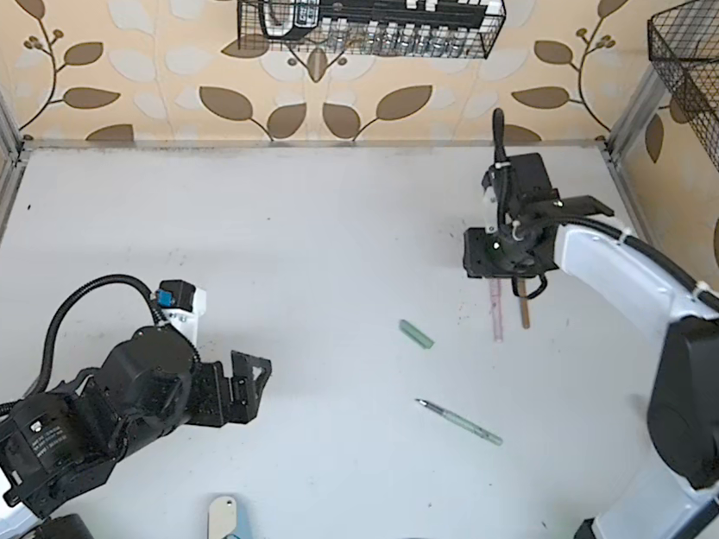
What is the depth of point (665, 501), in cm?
55.6
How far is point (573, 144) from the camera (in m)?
1.234
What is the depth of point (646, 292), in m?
0.542
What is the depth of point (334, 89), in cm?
115.9
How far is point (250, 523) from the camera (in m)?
0.811
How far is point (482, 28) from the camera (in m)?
0.861
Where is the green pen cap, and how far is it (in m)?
(405, 326), 0.972 m
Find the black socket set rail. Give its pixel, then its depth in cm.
(296, 1), 84.7 cm
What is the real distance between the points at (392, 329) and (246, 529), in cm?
35.4
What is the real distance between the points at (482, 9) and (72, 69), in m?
0.700
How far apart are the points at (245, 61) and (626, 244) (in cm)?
71.1
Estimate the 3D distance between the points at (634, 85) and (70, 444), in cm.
111.9
